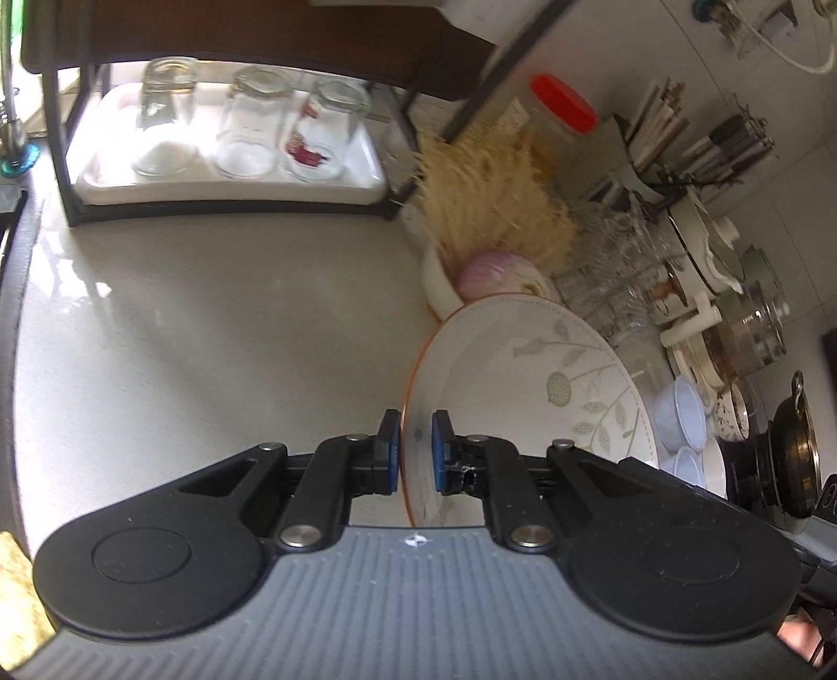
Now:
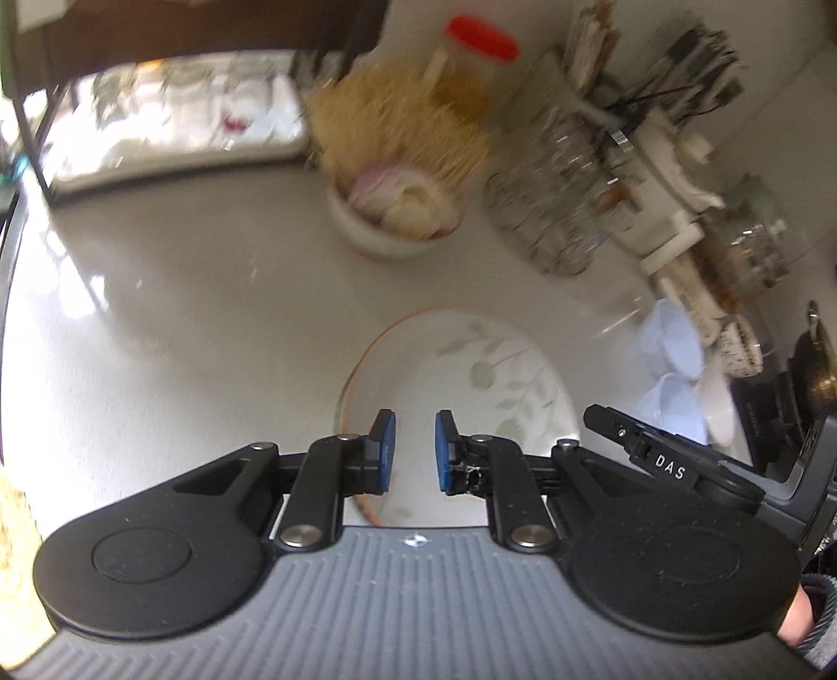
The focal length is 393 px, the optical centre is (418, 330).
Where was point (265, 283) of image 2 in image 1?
[349, 358]
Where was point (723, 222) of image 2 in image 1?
[733, 300]
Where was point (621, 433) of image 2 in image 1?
hidden
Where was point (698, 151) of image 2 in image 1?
[726, 237]
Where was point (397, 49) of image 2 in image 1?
hidden
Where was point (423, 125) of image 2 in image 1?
[527, 206]
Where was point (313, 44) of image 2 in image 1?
[408, 81]
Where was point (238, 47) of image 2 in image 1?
[328, 66]
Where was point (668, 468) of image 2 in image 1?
hidden
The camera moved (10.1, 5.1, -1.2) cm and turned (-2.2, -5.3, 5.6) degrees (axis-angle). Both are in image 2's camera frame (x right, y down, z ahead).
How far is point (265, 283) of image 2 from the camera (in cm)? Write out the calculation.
Match in image 1: (349, 358)
Lens distortion: too large to triangulate
Depth by eye ≈ 29.6 cm
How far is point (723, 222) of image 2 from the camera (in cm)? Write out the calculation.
Match in image 1: (733, 300)
Lens distortion: too large to triangulate
Depth by eye ≈ 47.9 cm
